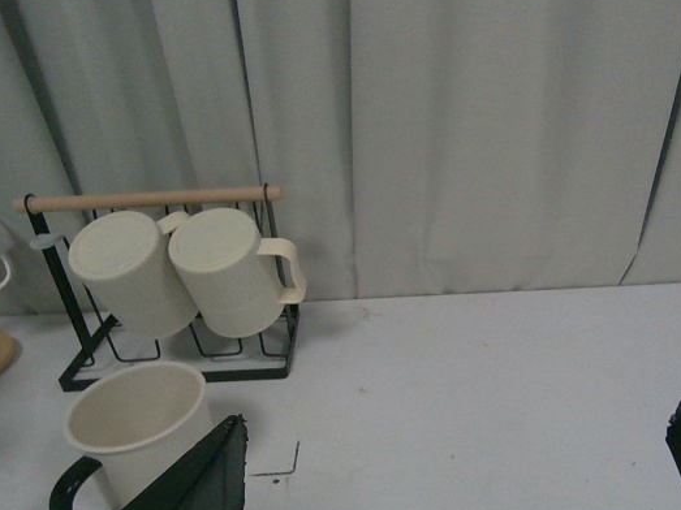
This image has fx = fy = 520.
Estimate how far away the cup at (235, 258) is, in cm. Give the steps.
True span ~ 11.5 cm
Edges: (208, 210), (271, 322)
Span in pixels = sqrt((271 - 208)**2 + (322 - 210)**2) = 129 px
Depth = focal length * true span / span in pixels = 520 * 11.5 / 129 = 46.4 cm
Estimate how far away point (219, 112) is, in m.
0.492
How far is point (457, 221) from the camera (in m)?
0.577
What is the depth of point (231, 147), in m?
0.513
